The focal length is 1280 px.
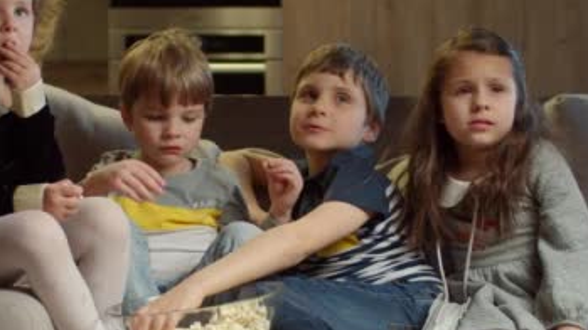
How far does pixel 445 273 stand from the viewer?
209cm

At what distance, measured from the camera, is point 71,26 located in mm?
5180

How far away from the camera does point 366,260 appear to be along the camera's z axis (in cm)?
205

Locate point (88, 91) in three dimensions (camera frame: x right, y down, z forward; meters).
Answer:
(-0.82, -0.29, 5.08)

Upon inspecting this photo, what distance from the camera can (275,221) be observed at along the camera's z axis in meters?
2.09

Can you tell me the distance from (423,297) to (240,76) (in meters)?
2.63

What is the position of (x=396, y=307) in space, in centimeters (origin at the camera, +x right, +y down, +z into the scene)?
(16, 22, 194)

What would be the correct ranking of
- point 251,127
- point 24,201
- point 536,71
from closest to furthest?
1. point 24,201
2. point 251,127
3. point 536,71

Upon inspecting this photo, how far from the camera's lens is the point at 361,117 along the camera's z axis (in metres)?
2.14

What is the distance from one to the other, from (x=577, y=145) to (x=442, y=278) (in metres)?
0.45

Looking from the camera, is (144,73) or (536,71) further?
(536,71)

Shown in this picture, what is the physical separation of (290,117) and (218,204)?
0.24 meters

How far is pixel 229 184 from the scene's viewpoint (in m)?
2.19

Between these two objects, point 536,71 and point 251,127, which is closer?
point 251,127

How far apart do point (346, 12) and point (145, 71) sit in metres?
2.49

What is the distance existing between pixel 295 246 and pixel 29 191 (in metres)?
0.40

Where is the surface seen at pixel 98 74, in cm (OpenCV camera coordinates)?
(-80, -37, 522)

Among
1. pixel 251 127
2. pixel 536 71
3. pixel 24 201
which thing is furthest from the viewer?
pixel 536 71

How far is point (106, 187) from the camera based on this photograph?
1.90 m

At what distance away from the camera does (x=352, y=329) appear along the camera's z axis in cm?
185

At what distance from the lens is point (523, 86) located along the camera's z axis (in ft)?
6.96

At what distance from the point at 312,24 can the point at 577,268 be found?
2668 mm
